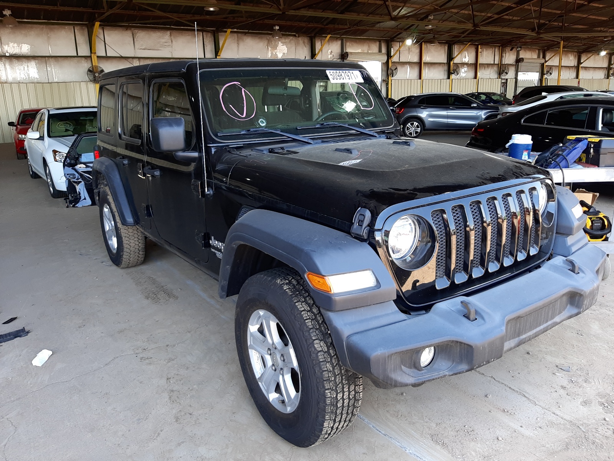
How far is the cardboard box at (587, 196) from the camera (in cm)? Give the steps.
Endpoints: (573, 193), (596, 199)
Physical size ~ 25.0 cm
Apparent size = sqrt((596 - 573)**2 + (199 - 193)**2) = 24 px
Focal length ~ 470 px
Distance = focal length * physical size / apparent size = 470 * 25.0 / 24 = 489.6 cm
